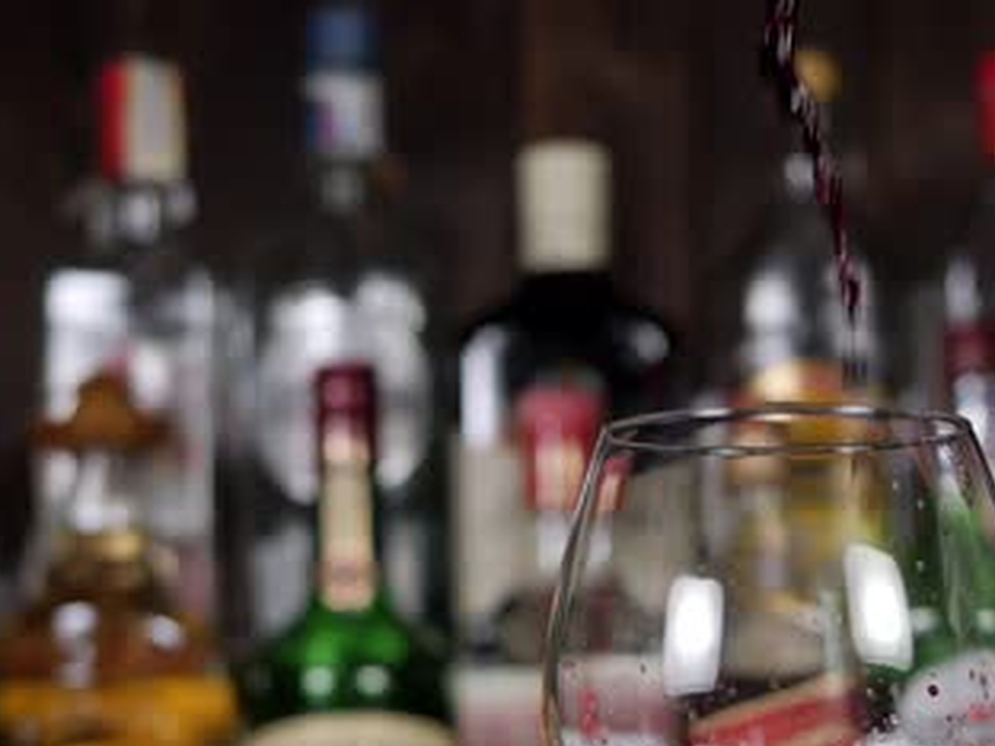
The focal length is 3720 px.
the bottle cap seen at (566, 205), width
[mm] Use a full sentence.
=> The bottle cap seen at (566, 205) is approximately 31 mm in width.
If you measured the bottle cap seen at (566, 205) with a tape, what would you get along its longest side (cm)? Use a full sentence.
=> At its longest, the bottle cap seen at (566, 205) measures roughly 4.5 cm.
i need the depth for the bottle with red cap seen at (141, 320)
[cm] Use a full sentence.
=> The camera sees the bottle with red cap seen at (141, 320) at a depth of 136.2 cm.
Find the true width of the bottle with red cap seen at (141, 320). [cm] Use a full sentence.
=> For the bottle with red cap seen at (141, 320), the width is 6.5 cm.
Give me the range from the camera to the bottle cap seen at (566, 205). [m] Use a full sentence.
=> In camera coordinates, the bottle cap seen at (566, 205) has a depth of 1.309 m.
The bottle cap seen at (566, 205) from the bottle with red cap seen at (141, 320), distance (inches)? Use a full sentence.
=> The bottle cap seen at (566, 205) and the bottle with red cap seen at (141, 320) sit about 6.8 in from each other.
